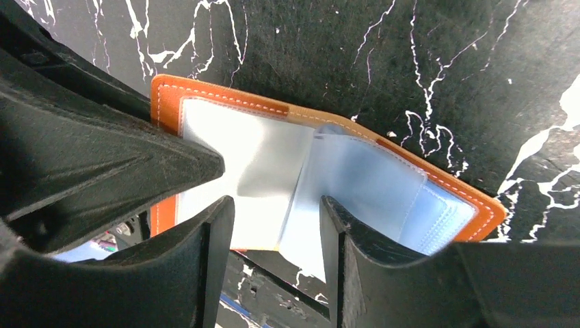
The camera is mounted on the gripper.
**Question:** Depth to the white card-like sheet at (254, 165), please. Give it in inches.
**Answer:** 5.7 in

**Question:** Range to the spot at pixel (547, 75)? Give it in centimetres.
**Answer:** 9.5 cm

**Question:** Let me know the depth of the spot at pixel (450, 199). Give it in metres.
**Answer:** 0.123 m

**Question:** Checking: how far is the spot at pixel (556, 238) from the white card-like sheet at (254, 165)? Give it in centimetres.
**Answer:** 12.9 cm

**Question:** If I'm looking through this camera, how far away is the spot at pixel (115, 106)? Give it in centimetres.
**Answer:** 12.3 cm

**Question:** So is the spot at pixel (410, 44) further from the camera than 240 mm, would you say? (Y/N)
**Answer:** N

